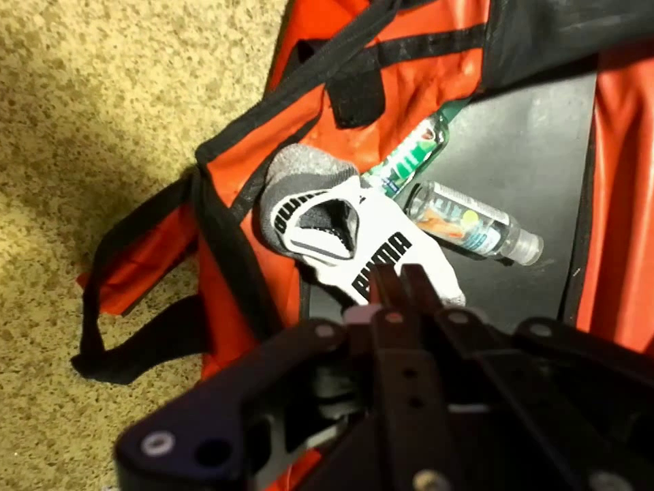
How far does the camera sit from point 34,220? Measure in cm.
34.5 cm
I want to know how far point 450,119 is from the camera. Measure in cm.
35.4 cm
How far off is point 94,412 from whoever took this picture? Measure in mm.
365 mm
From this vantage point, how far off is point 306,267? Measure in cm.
35.8 cm
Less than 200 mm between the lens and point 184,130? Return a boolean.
false
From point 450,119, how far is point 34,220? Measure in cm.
30.1 cm
